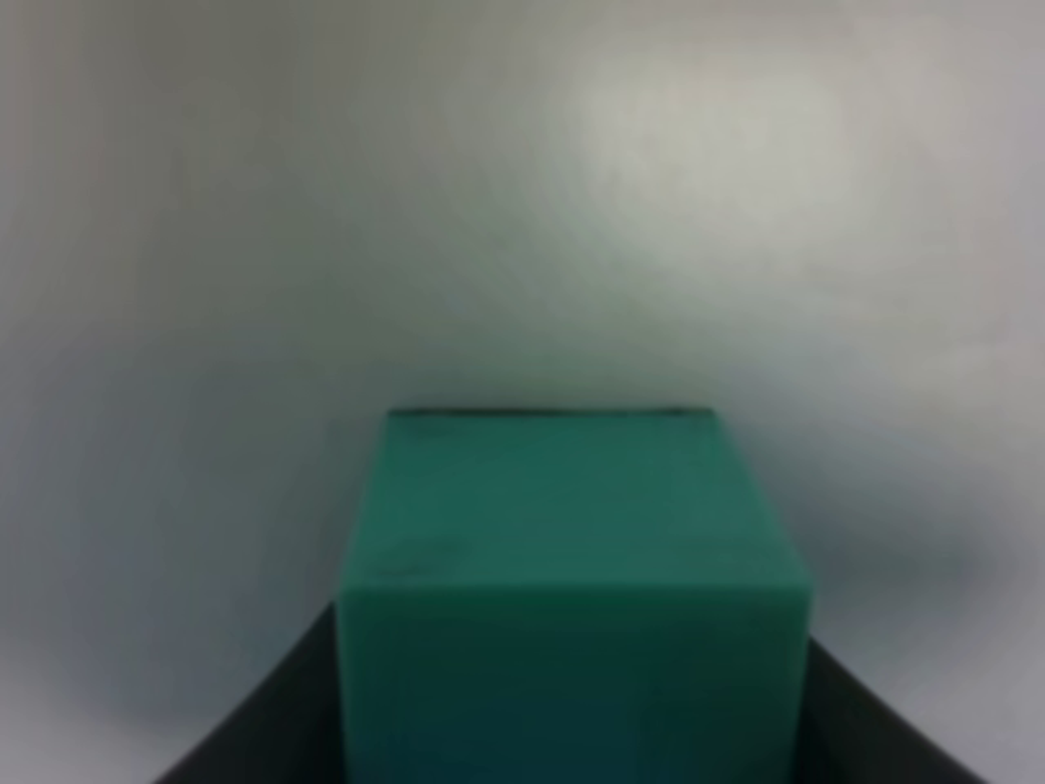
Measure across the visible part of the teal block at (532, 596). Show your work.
Actual size ≈ 4.2 cm
Endpoints: (338, 596), (809, 596)
Size in the image = 809 - 338 = 471 px
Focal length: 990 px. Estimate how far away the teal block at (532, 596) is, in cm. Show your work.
Depth = focal length * actual size / size in the image = 990 * 4.2 / 471 = 8.8 cm
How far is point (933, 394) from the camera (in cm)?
12.1
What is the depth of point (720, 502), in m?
0.102
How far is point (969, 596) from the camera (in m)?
0.131
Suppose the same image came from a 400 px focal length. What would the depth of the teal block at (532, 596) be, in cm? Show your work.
Depth = focal length * actual size / size in the image = 400 * 4.2 / 471 = 3.6 cm
